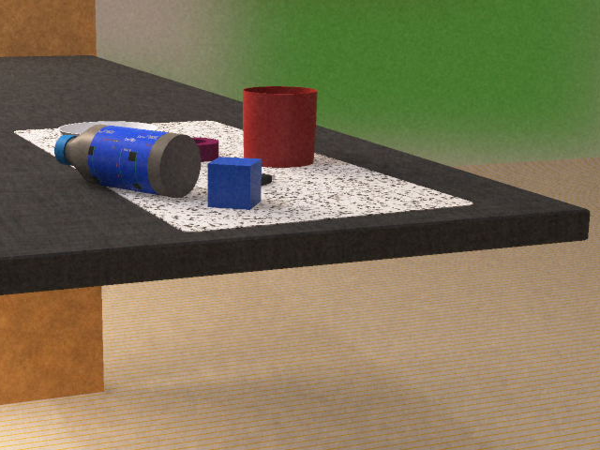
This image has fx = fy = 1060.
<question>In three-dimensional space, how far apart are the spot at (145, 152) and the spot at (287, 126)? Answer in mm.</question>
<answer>218</answer>
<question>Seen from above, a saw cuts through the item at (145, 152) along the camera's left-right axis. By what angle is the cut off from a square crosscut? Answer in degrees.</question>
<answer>56</answer>
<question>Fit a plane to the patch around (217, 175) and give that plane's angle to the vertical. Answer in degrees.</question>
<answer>0</answer>
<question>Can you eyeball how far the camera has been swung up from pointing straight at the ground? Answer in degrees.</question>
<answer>77</answer>
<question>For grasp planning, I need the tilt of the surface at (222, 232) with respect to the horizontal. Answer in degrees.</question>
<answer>2</answer>
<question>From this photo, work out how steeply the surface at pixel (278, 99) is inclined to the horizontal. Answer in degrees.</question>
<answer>90</answer>
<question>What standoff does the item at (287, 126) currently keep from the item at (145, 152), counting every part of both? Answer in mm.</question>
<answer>150</answer>
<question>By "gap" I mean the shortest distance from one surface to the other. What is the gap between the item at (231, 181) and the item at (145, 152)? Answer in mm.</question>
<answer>30</answer>
